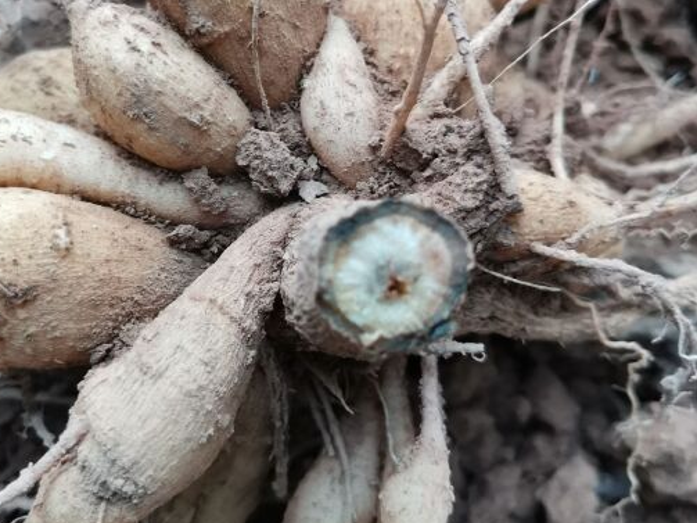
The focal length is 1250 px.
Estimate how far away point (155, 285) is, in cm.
31.5
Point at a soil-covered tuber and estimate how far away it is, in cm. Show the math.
Pixel: (153, 89)
Opposite edges: (68, 10), (234, 164)
Apparent size = √((234 − 68)² + (164 − 10)²) = 226 px
Physical size ≈ 5.6 cm
Depth = focal length × physical size ÷ apparent size = 1250 × 5.6 ÷ 226 = 31.0 cm
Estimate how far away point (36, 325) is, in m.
0.301
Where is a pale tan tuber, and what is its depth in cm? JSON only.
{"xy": [164, 400], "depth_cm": 28.7}
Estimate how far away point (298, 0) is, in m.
0.319
